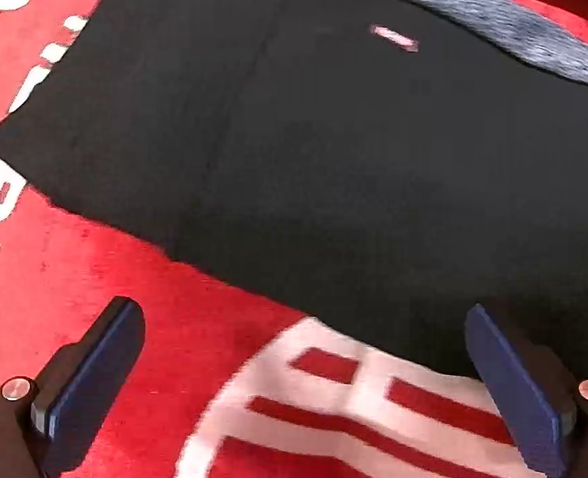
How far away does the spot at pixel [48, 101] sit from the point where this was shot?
~15.5 centimetres

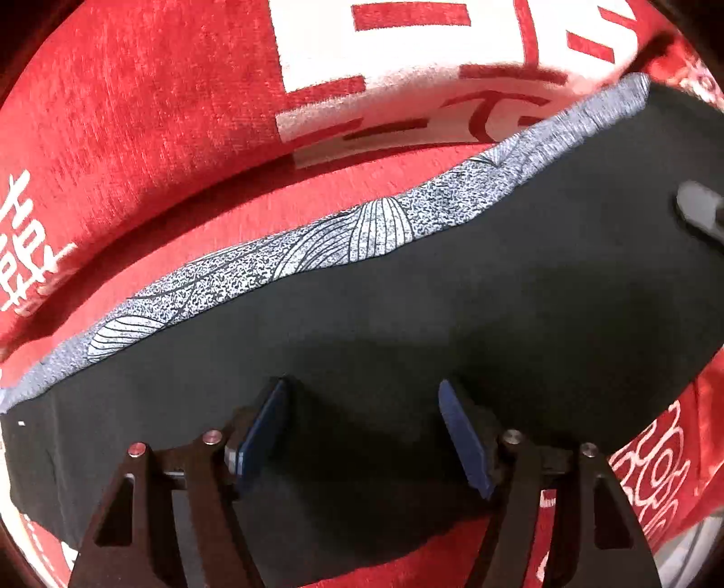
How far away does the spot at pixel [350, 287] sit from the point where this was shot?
~12.8 centimetres

